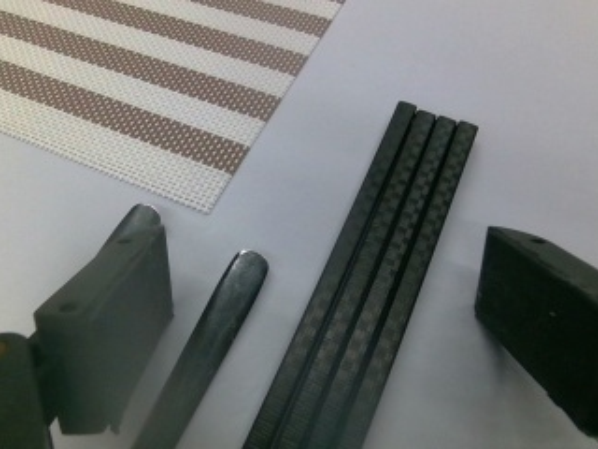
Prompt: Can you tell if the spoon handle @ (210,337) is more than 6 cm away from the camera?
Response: yes

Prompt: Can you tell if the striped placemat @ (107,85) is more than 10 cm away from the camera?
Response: yes

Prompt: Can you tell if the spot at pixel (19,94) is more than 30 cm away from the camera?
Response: no

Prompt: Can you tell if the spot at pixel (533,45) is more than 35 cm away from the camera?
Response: no

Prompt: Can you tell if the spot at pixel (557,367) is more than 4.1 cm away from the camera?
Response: yes

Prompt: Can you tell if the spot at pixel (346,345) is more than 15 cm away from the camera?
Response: no

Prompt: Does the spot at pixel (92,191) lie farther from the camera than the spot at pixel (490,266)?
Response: yes

